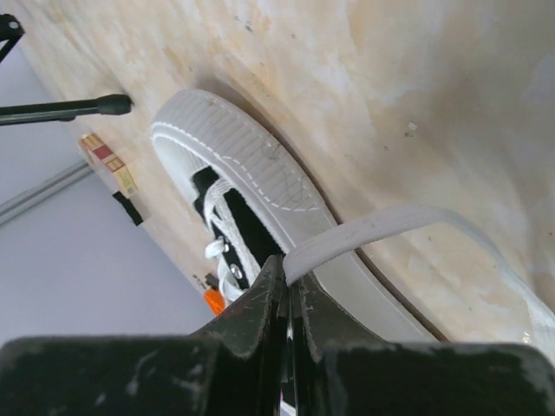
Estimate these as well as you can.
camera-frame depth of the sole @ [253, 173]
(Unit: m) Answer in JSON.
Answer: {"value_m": 0.177}
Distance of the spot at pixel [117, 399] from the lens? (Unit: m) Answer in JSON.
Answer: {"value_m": 0.031}
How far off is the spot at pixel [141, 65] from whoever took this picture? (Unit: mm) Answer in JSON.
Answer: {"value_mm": 275}
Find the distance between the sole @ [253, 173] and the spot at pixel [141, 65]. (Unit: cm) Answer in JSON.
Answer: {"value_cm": 15.7}
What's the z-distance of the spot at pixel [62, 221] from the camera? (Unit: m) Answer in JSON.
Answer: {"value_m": 0.895}
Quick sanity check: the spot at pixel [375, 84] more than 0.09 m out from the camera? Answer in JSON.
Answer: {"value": true}
